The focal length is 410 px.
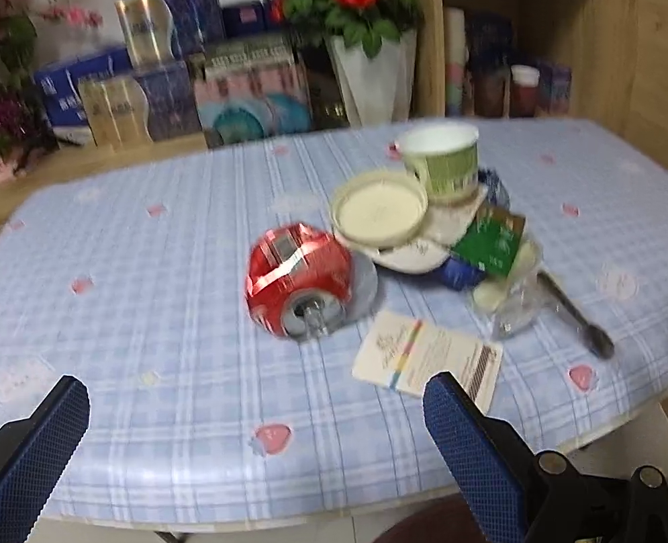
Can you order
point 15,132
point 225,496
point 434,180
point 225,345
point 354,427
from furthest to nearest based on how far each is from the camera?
point 15,132 > point 434,180 > point 225,345 > point 354,427 > point 225,496

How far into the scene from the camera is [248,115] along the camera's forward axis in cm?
67.7

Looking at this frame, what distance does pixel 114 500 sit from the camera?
237 mm

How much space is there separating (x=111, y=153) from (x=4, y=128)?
1.108 feet

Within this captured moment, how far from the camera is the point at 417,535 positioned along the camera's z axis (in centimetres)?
40.3

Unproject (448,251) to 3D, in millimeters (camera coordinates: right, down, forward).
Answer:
(102, -17, 357)

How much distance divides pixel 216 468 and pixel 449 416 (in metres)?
0.21

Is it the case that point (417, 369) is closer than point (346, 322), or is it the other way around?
point (417, 369)

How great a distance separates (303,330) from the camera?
1.077ft

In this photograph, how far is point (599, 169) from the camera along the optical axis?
0.59 meters

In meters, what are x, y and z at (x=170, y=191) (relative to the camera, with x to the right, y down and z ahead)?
(-0.240, -0.119, 0.569)

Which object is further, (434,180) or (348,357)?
(434,180)

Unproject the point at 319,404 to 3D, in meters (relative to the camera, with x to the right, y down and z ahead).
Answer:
(-0.009, 0.098, 0.297)

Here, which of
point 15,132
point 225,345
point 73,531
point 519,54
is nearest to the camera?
point 225,345

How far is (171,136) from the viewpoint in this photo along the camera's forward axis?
0.82 meters

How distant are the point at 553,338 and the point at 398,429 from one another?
6.66 inches

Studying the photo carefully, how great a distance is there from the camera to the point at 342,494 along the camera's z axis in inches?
10.02

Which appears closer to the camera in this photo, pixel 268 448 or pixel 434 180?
pixel 268 448

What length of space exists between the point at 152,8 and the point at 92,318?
0.67m

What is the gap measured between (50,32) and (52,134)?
0.29m

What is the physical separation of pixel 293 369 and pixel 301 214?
23.0cm

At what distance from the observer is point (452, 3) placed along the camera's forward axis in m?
0.88

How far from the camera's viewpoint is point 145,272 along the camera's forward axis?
42.2 centimetres
